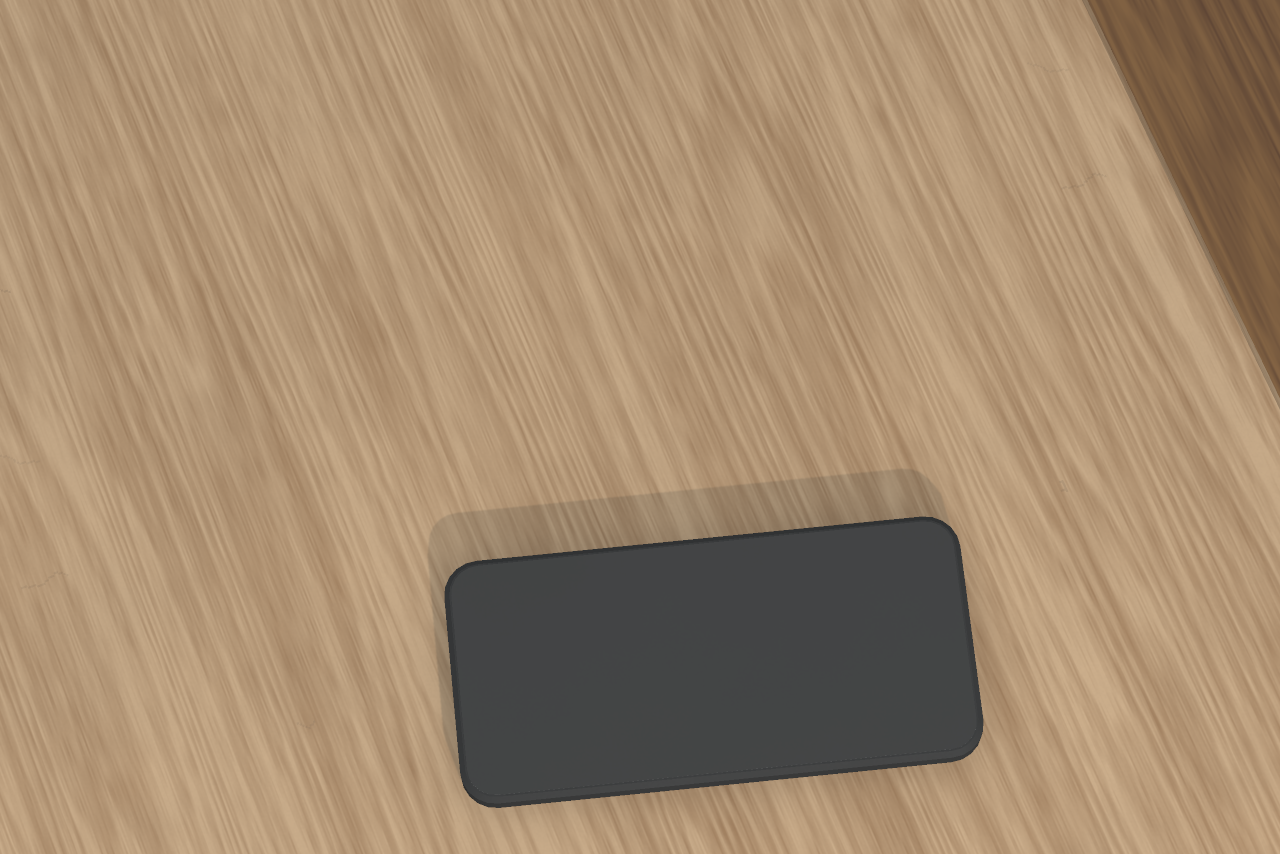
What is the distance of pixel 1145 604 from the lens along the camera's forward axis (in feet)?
3.832

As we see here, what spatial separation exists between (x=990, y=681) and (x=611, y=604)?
106mm

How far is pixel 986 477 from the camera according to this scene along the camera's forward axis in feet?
3.873

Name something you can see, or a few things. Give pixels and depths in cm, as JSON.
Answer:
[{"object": "phone", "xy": [712, 662], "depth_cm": 115.5}]

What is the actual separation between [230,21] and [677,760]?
25.9 cm

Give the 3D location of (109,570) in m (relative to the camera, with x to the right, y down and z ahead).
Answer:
(-0.147, 0.040, 1.174)

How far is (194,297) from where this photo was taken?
1200 millimetres

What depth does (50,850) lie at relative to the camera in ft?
3.767

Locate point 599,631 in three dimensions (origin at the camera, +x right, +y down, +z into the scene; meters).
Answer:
(-0.011, 0.056, 1.158)

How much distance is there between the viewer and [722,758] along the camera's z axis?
1.146 meters

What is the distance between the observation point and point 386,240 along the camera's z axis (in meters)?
1.206

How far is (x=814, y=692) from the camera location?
1.152 metres

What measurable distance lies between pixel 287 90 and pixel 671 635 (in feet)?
0.657

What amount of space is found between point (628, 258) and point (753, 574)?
103 millimetres

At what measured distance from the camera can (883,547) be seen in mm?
1166
